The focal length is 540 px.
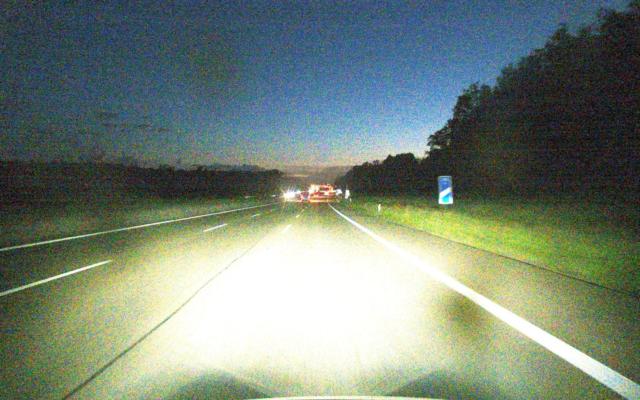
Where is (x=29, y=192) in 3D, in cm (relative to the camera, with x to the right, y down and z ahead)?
(-3559, -54, 6477)

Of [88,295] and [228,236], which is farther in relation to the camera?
[228,236]

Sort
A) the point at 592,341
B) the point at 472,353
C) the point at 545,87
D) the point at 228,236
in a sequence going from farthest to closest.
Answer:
the point at 545,87 → the point at 228,236 → the point at 592,341 → the point at 472,353

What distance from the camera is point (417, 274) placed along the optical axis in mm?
10989

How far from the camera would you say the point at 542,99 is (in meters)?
58.8

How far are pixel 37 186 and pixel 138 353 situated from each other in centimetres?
6994

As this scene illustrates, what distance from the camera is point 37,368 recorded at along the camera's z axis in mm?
4744

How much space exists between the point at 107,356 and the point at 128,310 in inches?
84.8

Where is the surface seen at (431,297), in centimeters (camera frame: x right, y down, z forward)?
(169, 151, 852)

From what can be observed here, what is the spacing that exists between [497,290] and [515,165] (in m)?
31.2

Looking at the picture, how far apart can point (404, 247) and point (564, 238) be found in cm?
475

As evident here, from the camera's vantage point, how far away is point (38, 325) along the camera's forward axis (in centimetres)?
622

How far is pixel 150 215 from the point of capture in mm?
31668

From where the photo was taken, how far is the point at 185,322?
21.3 feet

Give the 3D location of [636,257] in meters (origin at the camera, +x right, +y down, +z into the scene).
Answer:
(6.48, 1.21, 11.21)

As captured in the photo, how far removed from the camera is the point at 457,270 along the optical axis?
1182 centimetres

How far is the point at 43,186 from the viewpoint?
6775 centimetres

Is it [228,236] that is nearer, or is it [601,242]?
[601,242]

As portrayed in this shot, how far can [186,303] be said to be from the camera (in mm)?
7741

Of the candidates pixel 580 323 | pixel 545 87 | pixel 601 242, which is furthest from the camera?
pixel 545 87

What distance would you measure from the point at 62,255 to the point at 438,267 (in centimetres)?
937

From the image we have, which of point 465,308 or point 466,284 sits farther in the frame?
point 466,284

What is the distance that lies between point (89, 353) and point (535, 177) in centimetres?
3042
